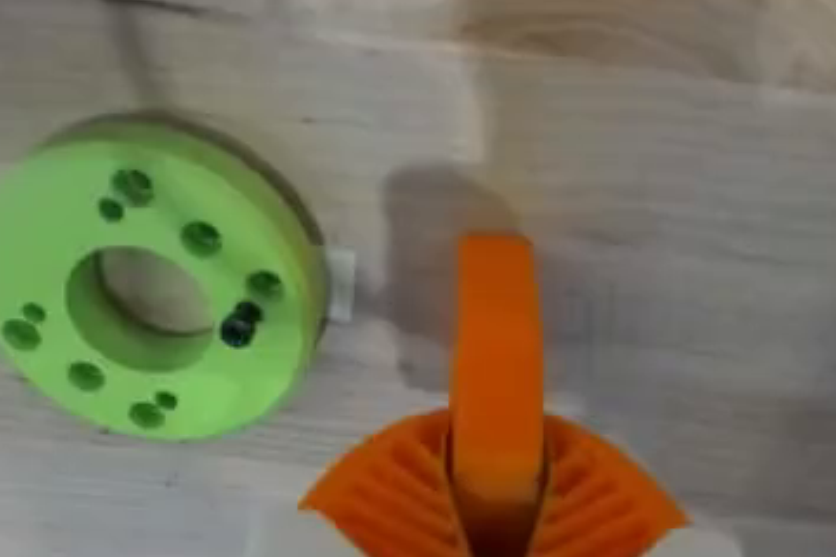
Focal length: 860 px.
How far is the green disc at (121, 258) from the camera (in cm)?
20.5
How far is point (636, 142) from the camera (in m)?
0.216
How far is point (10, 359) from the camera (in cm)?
23.2
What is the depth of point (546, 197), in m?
0.225
